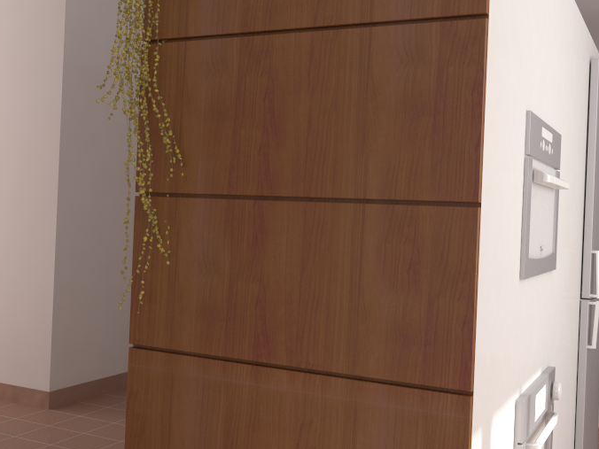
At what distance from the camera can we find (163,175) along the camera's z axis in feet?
6.62

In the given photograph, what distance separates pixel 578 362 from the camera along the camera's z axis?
11.5ft

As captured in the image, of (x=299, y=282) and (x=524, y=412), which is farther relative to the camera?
(x=524, y=412)

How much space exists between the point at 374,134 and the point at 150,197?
62 cm

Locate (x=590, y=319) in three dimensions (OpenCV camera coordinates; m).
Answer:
(1.27, 0.41, 3.50)

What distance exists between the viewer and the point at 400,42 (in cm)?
175

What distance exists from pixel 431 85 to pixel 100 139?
3.36 m

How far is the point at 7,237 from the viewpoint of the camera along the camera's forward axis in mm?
4566

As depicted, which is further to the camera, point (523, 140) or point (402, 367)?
point (523, 140)

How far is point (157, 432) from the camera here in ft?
6.63

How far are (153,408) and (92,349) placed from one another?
113 inches

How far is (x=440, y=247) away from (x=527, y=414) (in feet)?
2.48

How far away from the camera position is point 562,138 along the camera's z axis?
2.78 meters

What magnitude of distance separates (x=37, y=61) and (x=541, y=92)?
3134 mm

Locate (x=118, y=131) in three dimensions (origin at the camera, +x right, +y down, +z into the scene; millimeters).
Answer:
(-1132, -581, 4863)

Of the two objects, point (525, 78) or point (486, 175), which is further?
point (525, 78)

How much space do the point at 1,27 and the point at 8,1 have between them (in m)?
0.16

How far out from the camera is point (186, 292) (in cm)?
198

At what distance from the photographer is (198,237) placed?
1.97 metres

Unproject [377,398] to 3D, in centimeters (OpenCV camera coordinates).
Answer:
(17, 39, 176)

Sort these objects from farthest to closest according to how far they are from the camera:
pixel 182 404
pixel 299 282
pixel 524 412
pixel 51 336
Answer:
1. pixel 51 336
2. pixel 524 412
3. pixel 182 404
4. pixel 299 282

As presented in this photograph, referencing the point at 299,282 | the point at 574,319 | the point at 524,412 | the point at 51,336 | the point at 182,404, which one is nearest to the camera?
the point at 299,282

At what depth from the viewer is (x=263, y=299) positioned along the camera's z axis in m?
1.89
